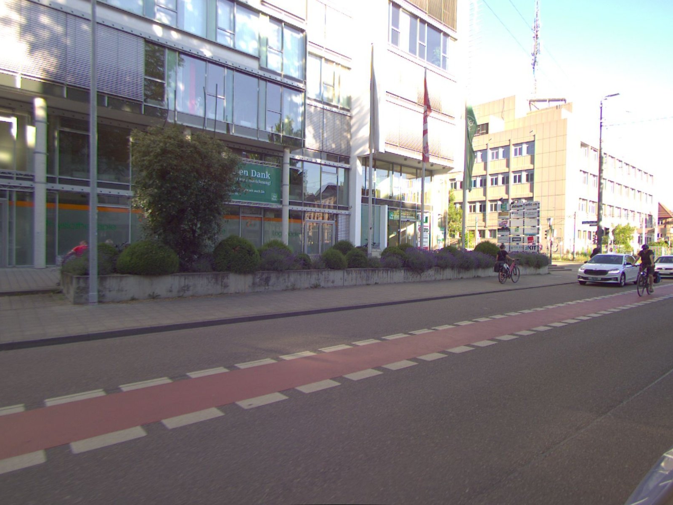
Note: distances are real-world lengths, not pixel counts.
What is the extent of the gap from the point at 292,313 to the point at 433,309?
3622mm

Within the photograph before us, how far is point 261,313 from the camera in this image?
370 inches

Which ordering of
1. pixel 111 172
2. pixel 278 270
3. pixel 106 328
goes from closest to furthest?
pixel 106 328 < pixel 278 270 < pixel 111 172

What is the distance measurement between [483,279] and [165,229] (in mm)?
13301

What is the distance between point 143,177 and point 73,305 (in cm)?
353

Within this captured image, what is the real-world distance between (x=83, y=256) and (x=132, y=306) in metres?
1.89

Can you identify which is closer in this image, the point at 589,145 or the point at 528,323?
the point at 528,323

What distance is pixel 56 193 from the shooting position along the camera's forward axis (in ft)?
59.1

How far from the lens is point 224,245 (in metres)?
12.1

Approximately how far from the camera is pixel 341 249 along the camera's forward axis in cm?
1656

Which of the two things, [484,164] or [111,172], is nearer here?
[111,172]

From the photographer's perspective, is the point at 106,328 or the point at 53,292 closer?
the point at 106,328

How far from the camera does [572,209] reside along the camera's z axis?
221ft

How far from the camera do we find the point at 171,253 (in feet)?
35.9

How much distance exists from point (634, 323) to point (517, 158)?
70.7 metres

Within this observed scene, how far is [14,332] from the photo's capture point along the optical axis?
709 cm

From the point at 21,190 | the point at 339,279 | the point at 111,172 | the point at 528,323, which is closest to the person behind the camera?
the point at 528,323

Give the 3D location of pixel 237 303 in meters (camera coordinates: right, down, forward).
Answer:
(-2.50, 1.23, 10.63)

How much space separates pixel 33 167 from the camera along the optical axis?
15654 millimetres

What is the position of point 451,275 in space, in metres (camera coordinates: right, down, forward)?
(5.18, 1.00, 18.64)

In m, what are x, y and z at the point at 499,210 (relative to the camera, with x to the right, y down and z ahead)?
(10.30, -2.54, 26.17)

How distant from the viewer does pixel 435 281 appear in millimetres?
17127

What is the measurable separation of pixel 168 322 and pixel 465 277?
14.1m
